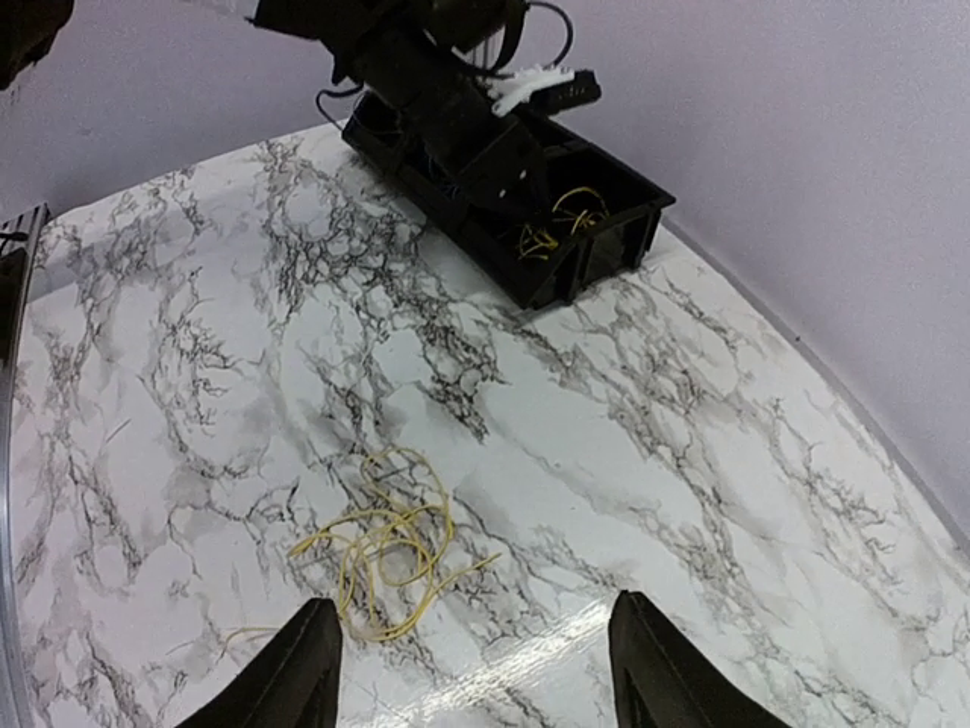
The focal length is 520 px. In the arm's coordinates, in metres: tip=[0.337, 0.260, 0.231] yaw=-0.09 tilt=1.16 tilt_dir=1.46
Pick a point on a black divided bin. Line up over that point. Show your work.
Black divided bin: at (614, 246)
Where the gripper would land: (450, 696)
Offset right in the picture ~ 0.137 m
Offset up in the picture ~ 0.347 m
Picture right, in the arm's axes = (cos(yaw), sin(yaw)) = (cos(-0.09), sin(-0.09)) = (0.996, -0.090)
Picture up, in the arm's axes = (-sin(yaw), cos(yaw)) = (0.090, 0.996)
Move = offset right * picture right + offset up * picture up = 0.137 * (0.996, -0.090) + 0.347 * (0.090, 0.996) = (0.168, 0.333) m
Goal = tip + move = (0.337, 0.260) + (0.168, 0.333) = (0.505, 0.593) m
Distance to move = sqrt(0.168**2 + 0.333**2) = 0.373 m
Lined up to begin with (within 0.02 m)? 0.373 >= 0.02, so no
